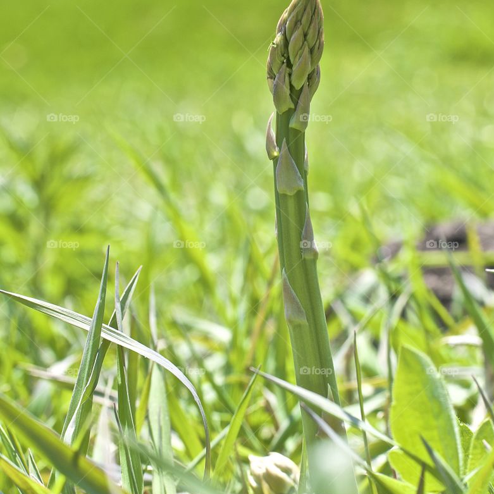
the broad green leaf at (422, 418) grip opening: 0.02 m
